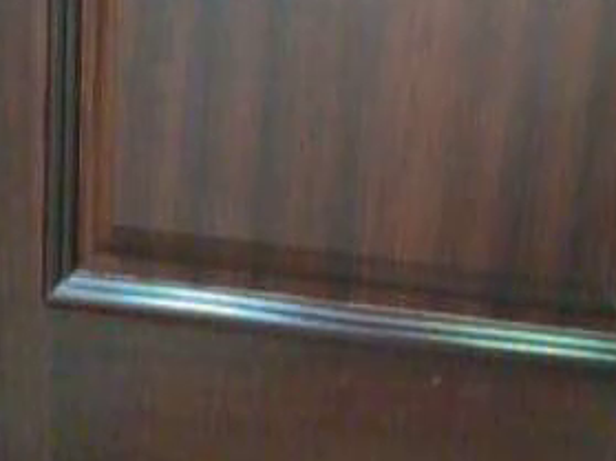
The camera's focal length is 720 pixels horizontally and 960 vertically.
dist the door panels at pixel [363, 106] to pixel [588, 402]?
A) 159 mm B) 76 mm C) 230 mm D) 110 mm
C
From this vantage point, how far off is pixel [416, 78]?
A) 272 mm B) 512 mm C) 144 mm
B
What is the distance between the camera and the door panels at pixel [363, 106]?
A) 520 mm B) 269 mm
A
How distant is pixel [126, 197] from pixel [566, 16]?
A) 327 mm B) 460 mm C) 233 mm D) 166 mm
A
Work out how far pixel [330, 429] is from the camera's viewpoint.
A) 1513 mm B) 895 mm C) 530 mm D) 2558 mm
C
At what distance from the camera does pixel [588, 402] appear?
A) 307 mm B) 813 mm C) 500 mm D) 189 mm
C
